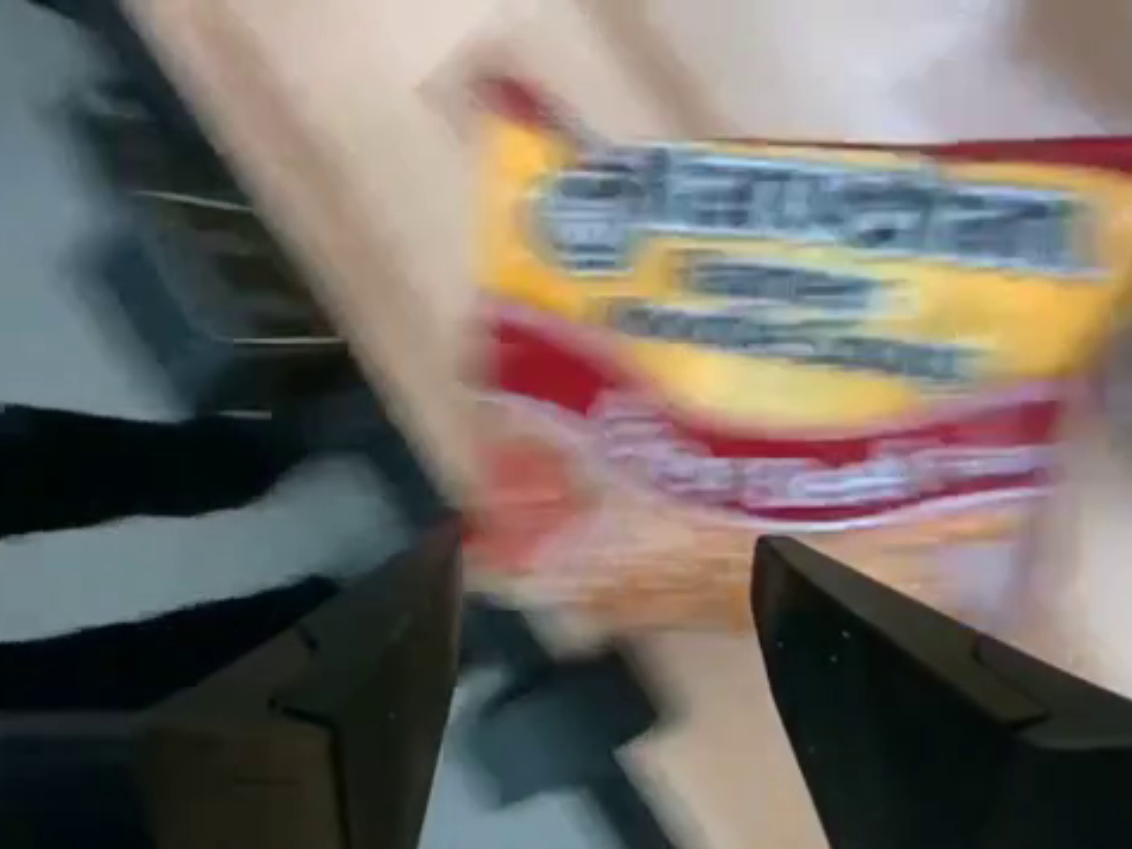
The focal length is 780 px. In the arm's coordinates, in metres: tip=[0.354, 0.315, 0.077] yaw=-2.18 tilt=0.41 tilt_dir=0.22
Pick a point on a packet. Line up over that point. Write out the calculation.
Packet: pixel (825, 358)
Spot straight below the gripper: (661, 513)
Error right in the image ~ 0.028 m
Error up in the image ~ 0.029 m
Image right, in the arm's axes = (cos(yaw), sin(yaw)) = (cos(-2.18), sin(-2.18)) = (-0.572, -0.820)
Image up, in the arm's axes = (-sin(yaw), cos(yaw)) = (0.820, -0.572)
Move = error right * image right + error up * image up = 0.028 * (-0.572, -0.820) + 0.029 * (0.820, -0.572) = (0.008, -0.040) m
New position = tip + move = (0.354, 0.315) + (0.008, -0.040) = (0.362, 0.275) m
Length of the move = sqrt(0.008**2 + (-0.040)**2) = 0.041 m
Already lined up (within 0.02 m)? 0.041 >= 0.02, so no
